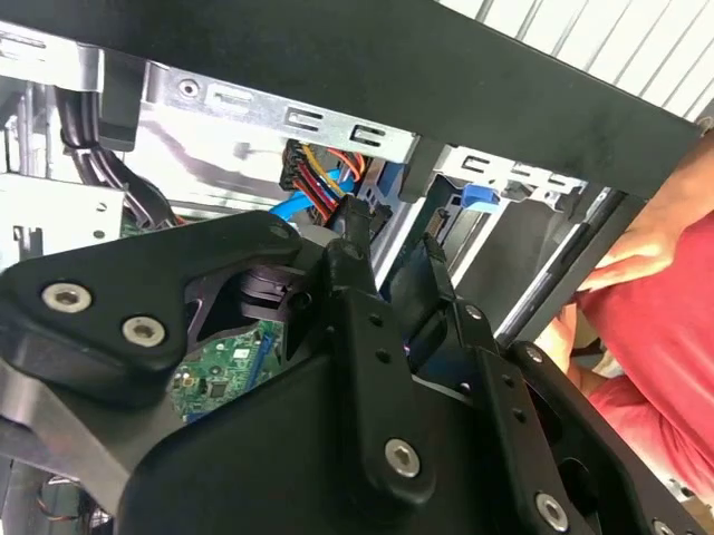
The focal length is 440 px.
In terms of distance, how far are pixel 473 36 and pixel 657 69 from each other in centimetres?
36.7

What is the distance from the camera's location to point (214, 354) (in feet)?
1.33

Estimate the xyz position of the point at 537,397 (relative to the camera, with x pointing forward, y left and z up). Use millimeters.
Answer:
(109, -45, -33)

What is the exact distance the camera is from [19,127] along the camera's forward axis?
155 millimetres

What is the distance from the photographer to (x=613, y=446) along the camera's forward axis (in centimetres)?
9.2

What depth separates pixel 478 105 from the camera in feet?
0.47

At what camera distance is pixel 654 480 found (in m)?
0.09

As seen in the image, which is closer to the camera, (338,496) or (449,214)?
(338,496)

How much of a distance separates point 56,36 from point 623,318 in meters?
0.78

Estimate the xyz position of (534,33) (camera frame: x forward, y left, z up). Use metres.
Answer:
(0.328, -0.135, 0.174)

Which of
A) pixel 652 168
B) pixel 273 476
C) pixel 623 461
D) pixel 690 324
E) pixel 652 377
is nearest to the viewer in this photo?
pixel 273 476

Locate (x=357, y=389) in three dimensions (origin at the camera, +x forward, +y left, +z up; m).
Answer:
(0.071, 0.000, -0.020)

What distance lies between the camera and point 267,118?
128 mm

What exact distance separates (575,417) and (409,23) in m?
0.11

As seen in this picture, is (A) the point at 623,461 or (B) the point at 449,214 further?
(B) the point at 449,214

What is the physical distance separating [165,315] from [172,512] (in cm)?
3.0

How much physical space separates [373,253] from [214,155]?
0.15 metres

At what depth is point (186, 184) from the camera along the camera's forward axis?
312 millimetres

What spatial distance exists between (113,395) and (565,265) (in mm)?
215

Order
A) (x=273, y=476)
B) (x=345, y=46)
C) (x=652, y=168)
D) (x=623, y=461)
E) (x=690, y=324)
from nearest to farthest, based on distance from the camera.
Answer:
1. (x=273, y=476)
2. (x=623, y=461)
3. (x=345, y=46)
4. (x=652, y=168)
5. (x=690, y=324)

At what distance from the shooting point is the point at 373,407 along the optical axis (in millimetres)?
69

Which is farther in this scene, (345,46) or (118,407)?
(345,46)

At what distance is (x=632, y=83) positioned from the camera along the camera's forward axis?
0.39 metres
